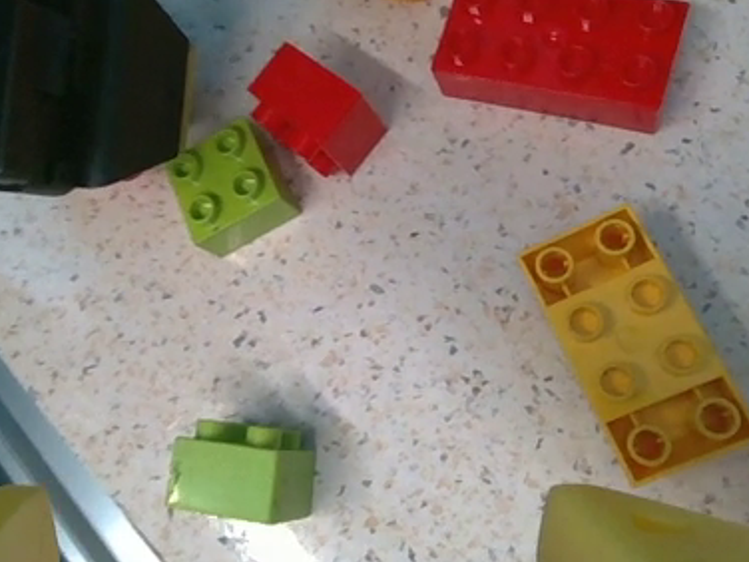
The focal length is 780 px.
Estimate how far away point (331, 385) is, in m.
0.24
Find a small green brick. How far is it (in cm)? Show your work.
Pixel: (230, 192)
Edges: (199, 144), (254, 237)
Span in the image = sqrt((254 - 199)^2 + (237 - 144)^2) = 108 px
True span ≈ 3.5 cm
Depth = focal length * true span / span in the image = 780 * 3.5 / 108 = 25.3 cm
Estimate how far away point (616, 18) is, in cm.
21.1
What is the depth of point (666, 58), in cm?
20.4
